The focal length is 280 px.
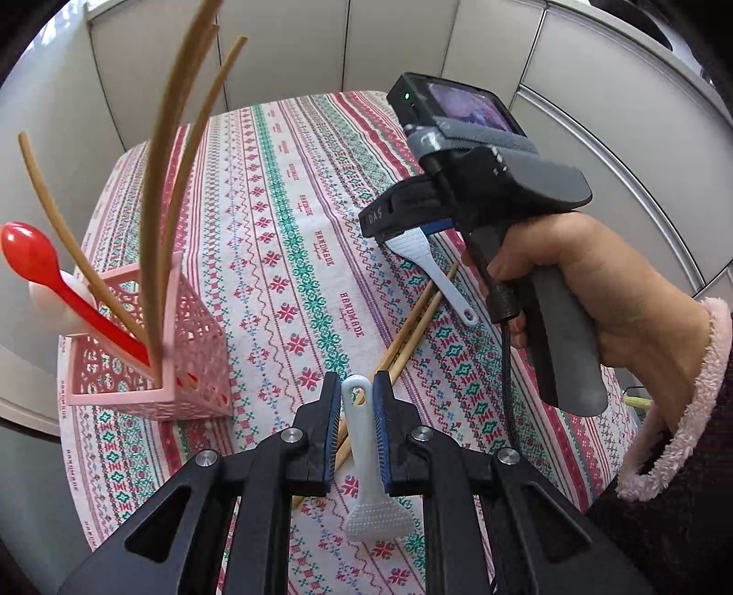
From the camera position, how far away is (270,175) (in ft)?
1.037

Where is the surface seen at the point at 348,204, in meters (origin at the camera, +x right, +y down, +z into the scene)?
(-0.011, -0.114, 0.296)

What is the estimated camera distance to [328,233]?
26.9 centimetres

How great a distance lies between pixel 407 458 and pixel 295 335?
162mm

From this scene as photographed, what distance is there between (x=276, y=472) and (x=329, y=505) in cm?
14.1

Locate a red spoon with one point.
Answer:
[32,256]

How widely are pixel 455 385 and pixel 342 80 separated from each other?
1.032m

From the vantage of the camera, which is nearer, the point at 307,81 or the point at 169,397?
the point at 169,397

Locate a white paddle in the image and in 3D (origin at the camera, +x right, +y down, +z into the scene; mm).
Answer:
(374, 517), at (7, 102, 109)

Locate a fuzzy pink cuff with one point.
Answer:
(687,412)

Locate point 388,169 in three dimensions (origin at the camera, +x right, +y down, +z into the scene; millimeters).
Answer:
(40, -184, 338)

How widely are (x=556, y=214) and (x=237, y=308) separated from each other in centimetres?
23.5

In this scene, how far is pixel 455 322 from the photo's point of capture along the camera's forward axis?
24.0cm

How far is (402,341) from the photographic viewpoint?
0.734ft

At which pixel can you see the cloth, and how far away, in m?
(284, 206), 0.290 m

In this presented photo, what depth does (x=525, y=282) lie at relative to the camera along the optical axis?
0.411 feet

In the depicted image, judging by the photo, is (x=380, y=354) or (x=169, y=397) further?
(x=380, y=354)

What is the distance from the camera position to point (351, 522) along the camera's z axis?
0.361 ft

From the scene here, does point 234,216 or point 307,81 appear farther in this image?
point 307,81

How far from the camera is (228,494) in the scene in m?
0.062

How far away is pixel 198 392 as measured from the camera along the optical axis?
131 mm
